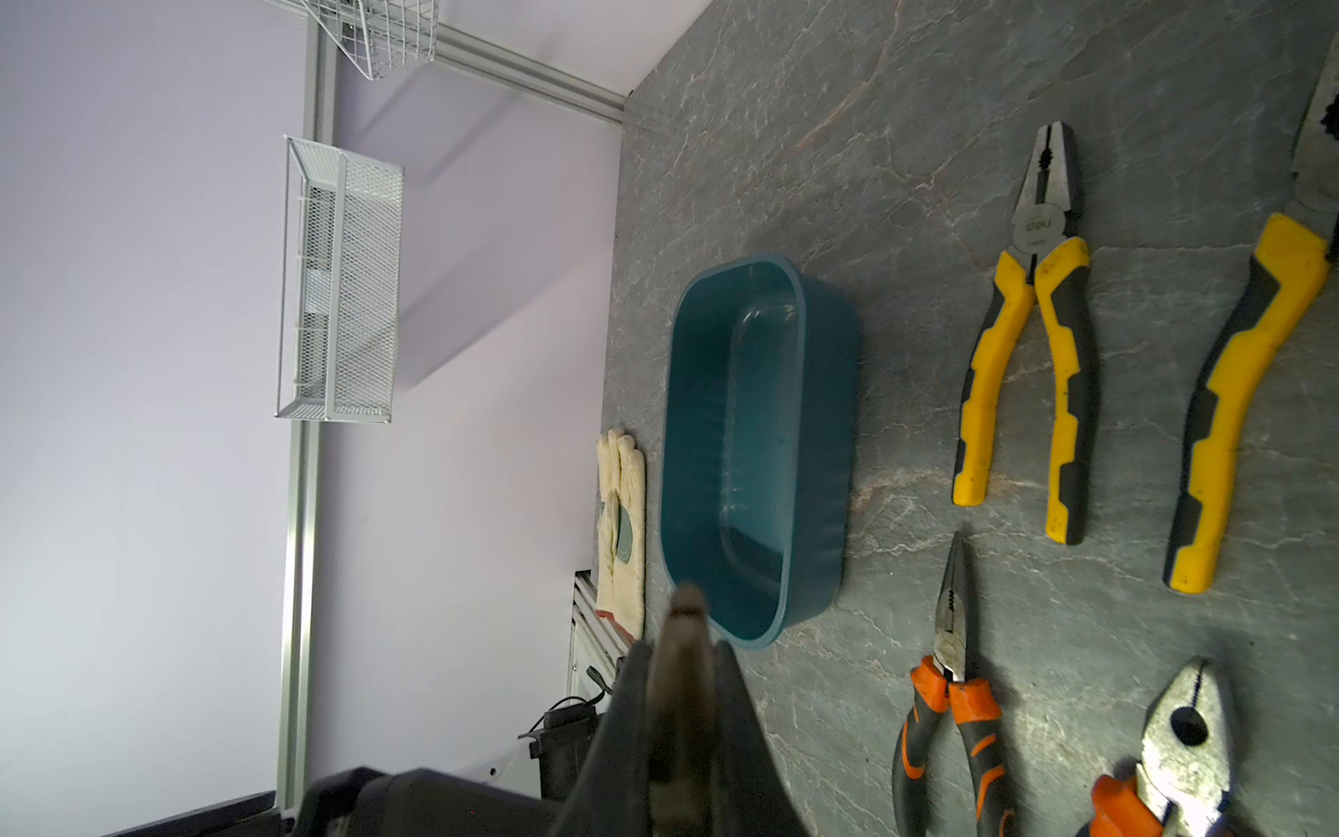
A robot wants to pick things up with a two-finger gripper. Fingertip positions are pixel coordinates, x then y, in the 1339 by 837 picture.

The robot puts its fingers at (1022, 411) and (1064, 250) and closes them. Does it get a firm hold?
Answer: No

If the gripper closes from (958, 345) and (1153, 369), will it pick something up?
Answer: Yes

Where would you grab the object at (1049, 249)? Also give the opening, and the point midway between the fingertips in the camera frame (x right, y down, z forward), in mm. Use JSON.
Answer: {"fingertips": [[969, 334], [1135, 328]], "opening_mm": 66, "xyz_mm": [174, -33, 221]}

